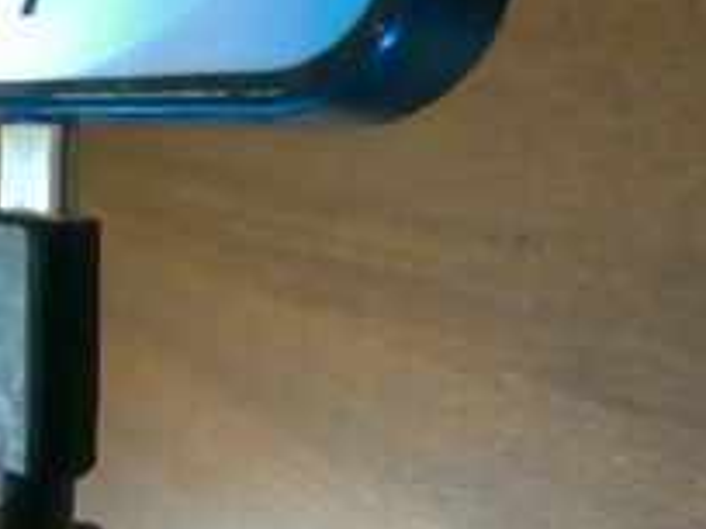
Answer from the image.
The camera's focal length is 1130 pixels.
depth of the point at (320,140)
Report lengths in centimeters.

44.4

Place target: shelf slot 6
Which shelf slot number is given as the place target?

Slot 6

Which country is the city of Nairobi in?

Kenya

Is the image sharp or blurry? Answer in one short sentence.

The image is blurry and lacks fine detail.

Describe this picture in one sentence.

The corner of a blue-edged device with a lit screen is seen close up, with a black cable plug with a metal tip at its lower edge, over a brown wood-grain surface.

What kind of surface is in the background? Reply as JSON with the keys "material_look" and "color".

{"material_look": "wood grain", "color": "brown"}

